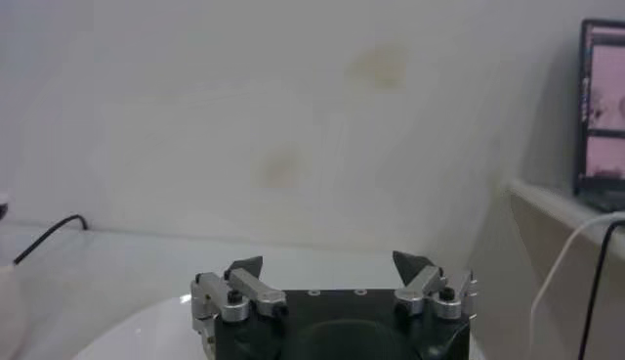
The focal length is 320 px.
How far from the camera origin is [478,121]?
52.5 centimetres

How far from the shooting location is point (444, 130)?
1.734 feet

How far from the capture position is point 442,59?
49.9cm

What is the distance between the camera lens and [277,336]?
134mm

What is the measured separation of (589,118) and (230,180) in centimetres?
56.8

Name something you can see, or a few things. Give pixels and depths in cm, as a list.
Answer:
- laptop (602,108): 48.1 cm

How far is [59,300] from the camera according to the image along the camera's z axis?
17.00 inches

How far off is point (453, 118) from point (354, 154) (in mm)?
170

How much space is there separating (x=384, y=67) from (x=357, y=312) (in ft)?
1.433

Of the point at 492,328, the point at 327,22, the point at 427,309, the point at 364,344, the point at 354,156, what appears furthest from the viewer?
the point at 492,328

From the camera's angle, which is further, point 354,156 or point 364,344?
point 354,156

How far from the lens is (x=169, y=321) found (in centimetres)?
39.9

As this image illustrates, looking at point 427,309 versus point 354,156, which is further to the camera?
point 354,156

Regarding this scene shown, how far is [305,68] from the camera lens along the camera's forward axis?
1.642 ft

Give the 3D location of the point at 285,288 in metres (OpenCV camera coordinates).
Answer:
(-0.048, 0.165, 0.522)

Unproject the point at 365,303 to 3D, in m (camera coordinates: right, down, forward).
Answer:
(0.024, 0.057, 0.156)

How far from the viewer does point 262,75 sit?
0.503 meters

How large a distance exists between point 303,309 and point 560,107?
0.579m
